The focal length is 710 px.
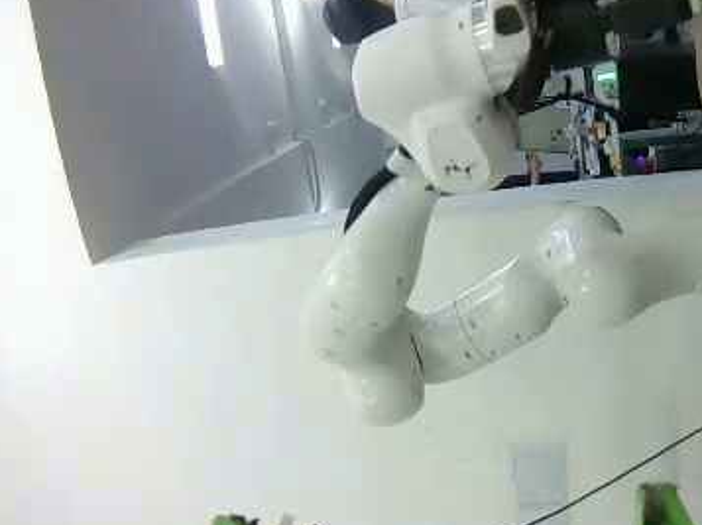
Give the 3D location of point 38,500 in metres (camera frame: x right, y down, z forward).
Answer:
(-1.252, 0.894, 2.493)

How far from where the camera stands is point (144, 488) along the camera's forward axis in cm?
236.2

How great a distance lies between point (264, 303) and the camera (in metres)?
2.063

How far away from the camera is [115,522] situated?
244.2 centimetres

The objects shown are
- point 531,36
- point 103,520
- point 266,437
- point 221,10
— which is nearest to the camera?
point 531,36

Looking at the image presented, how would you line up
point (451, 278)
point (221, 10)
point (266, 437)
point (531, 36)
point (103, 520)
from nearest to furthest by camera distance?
1. point (531, 36)
2. point (451, 278)
3. point (266, 437)
4. point (103, 520)
5. point (221, 10)

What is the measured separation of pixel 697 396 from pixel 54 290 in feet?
6.733

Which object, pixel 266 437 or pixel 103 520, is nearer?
pixel 266 437

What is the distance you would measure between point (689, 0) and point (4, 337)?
236.5cm

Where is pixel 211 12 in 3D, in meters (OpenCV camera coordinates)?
(-0.651, -1.122, 3.038)

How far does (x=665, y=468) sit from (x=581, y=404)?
1.256 ft

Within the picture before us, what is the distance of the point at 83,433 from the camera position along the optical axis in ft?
7.668

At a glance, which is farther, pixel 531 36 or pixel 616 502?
pixel 616 502

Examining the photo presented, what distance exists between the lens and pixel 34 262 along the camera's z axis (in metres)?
2.164

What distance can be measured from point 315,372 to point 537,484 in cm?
79.1

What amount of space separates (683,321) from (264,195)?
2.085 m

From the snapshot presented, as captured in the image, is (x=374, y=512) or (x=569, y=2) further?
(x=374, y=512)

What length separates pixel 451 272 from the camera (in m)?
1.944

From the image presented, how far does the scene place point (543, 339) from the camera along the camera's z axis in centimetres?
195.3

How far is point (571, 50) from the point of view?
56.1 cm

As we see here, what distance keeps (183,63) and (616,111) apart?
1.738m

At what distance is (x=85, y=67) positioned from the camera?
2.180 meters

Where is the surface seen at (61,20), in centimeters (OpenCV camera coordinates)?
(-93.9, -77.2, 206.1)
